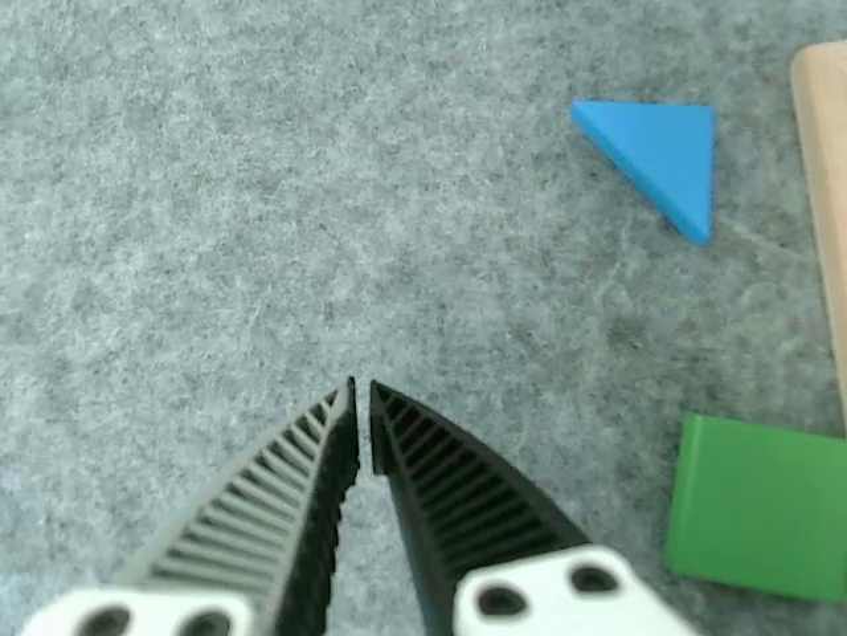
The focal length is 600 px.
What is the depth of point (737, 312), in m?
0.148
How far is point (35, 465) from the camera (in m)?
0.168
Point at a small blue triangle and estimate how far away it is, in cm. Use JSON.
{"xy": [659, 145], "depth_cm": 14.7}
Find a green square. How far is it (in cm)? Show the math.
Location: (760, 490)
Opposite edges: (753, 588), (776, 429)
Size in the image = √((776 - 753)² + (588 - 429)²) = 161 px
Physical size ≈ 3.4 cm
Depth = focal length · physical size / size in the image = 600 · 3.4 / 161 = 12.7 cm
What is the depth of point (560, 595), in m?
0.071
